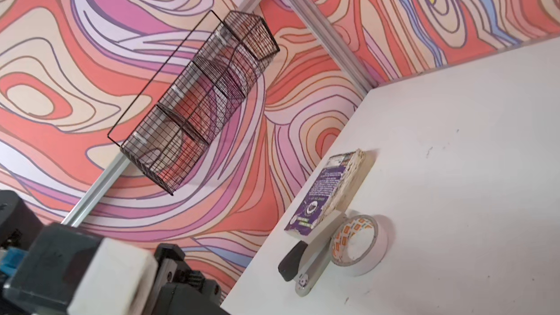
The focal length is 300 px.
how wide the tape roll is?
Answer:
87 mm.
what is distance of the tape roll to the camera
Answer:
463 mm.
